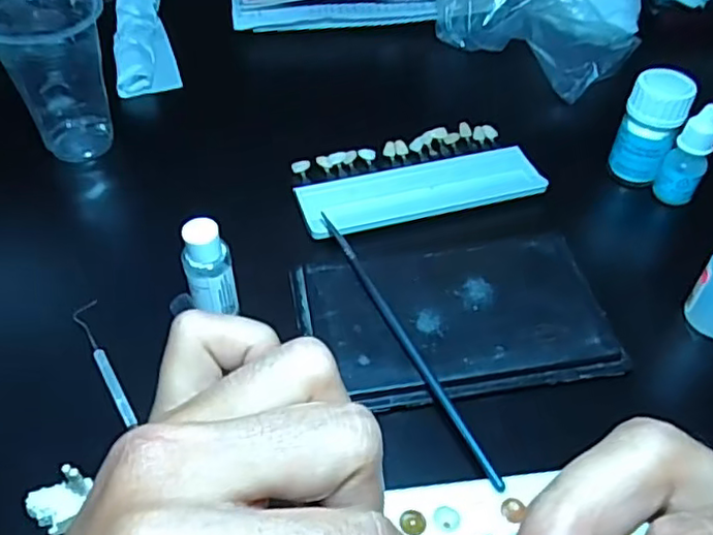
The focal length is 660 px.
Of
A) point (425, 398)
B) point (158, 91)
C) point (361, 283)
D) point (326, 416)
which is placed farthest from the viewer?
point (158, 91)

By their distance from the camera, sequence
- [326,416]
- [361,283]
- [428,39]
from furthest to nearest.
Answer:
[428,39]
[361,283]
[326,416]

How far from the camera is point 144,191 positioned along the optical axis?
0.491 meters

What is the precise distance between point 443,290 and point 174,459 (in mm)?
212

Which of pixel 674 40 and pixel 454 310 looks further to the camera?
pixel 674 40

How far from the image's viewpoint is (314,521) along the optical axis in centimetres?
14.0

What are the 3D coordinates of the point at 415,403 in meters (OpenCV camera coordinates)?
(0.027, 0.063, 0.307)

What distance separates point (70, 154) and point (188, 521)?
36.3cm

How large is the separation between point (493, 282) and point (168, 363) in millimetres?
201

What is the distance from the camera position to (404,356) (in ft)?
1.037

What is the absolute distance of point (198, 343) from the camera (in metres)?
0.187

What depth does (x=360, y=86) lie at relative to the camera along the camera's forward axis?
1.697 ft

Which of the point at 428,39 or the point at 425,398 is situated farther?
the point at 428,39

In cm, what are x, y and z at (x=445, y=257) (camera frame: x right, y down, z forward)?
(4.9, -0.5, 36.0)

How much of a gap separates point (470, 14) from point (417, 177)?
0.563 ft

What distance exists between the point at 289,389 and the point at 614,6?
0.462 meters

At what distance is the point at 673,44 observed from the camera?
21.72 inches

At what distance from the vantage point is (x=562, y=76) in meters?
0.472

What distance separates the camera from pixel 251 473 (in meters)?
0.153

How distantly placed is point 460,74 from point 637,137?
0.164m

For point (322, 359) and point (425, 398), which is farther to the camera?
point (425, 398)

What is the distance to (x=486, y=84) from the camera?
0.516 meters

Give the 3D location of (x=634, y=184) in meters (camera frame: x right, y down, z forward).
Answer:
(0.175, -0.052, 0.416)
